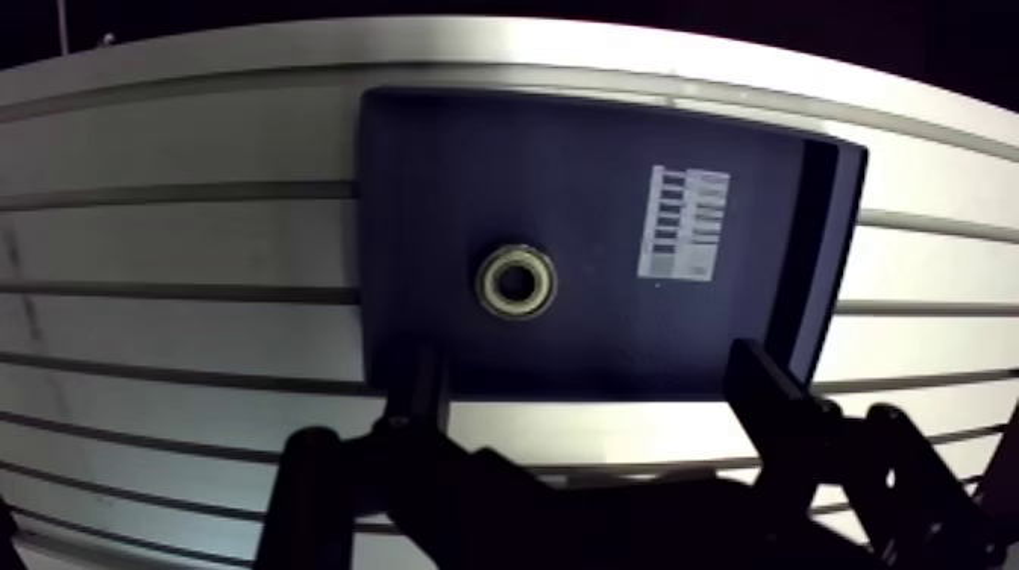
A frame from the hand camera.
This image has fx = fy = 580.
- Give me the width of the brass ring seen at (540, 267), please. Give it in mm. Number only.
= 33
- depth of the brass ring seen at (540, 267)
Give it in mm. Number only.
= 238
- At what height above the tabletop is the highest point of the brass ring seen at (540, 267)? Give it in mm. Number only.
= 20
